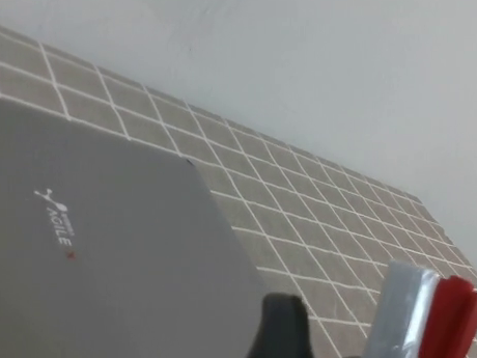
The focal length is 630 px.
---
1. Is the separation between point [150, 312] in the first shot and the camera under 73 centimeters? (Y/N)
Y
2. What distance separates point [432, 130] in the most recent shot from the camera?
About 75.4 centimeters.
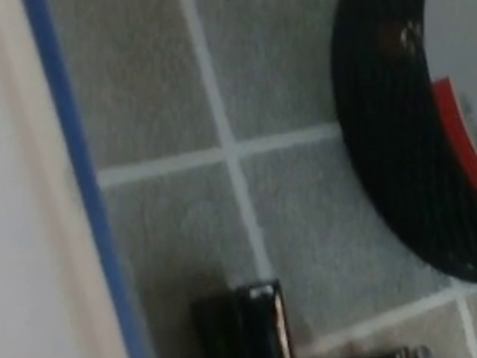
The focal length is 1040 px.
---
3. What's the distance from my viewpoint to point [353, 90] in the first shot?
Estimated at 65.5 centimeters.
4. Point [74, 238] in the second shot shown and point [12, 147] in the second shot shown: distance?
Just about 1.1 centimeters.
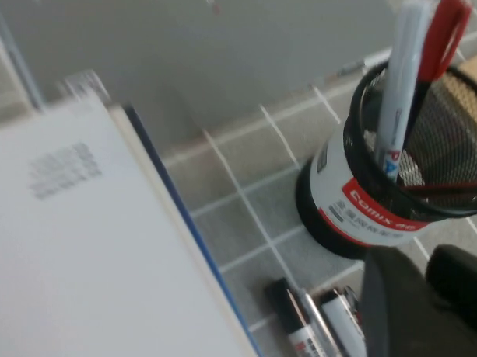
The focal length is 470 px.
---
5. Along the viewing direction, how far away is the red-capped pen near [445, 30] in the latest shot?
Its depth is about 21.8 centimeters.
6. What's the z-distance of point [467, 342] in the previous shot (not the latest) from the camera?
It's 21.0 centimeters away.
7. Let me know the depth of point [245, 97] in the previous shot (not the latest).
It's about 19.3 centimeters away.
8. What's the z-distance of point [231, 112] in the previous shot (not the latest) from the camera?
Roughly 19.0 centimeters.
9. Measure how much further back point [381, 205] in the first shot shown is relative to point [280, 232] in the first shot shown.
Approximately 22.6 centimeters.
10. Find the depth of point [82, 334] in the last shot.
The camera is 22.4 centimeters from point [82, 334] in the last shot.
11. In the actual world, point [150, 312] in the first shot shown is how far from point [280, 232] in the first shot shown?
Straight line: 19.6 centimeters.
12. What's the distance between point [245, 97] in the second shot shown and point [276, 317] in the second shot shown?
That's roughly 4.6 centimeters.
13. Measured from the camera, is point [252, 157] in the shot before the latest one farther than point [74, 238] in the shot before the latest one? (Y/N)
Y
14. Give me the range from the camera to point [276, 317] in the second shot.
16.6 centimeters, roughly.
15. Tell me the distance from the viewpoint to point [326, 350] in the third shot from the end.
The depth is 8.7 centimeters.
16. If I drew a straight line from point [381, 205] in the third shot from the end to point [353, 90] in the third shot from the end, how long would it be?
The distance is about 14.4 centimeters.
